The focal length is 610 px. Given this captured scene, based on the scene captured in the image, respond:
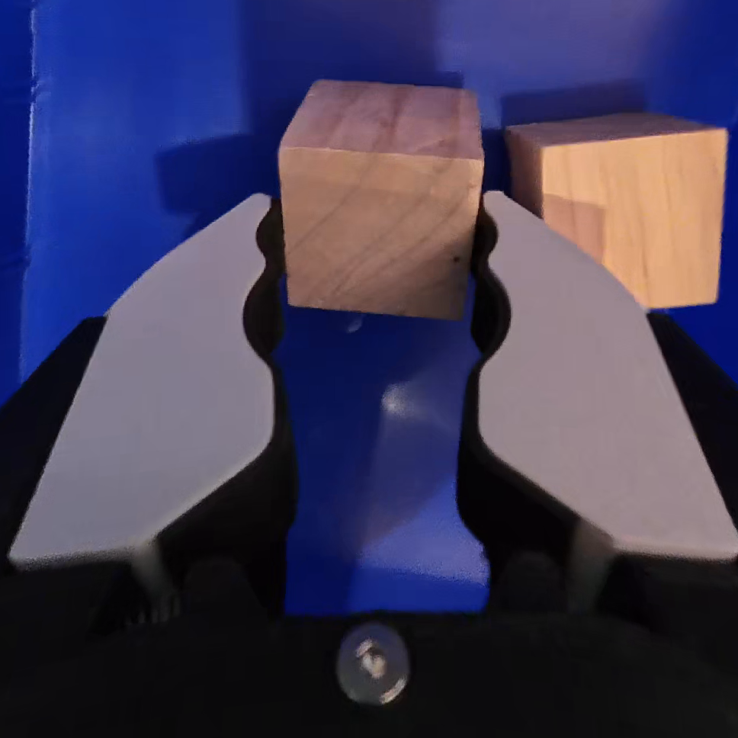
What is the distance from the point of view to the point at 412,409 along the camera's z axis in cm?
19.5

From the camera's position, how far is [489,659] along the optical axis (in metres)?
0.057

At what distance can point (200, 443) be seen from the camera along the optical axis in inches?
3.06

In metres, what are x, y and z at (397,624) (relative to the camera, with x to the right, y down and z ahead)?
(0.002, 0.020, 0.059)

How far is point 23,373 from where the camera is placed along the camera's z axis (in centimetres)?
18.8

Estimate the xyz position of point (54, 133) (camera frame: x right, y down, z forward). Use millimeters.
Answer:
(-83, -63, 153)

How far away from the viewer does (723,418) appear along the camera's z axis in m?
0.079

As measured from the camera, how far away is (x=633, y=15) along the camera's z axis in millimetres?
138

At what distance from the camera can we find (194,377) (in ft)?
0.281

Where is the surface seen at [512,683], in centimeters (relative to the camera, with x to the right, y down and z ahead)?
(1.2, 2.4, 5.6)

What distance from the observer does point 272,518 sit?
81 millimetres

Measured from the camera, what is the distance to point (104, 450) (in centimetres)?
7.7
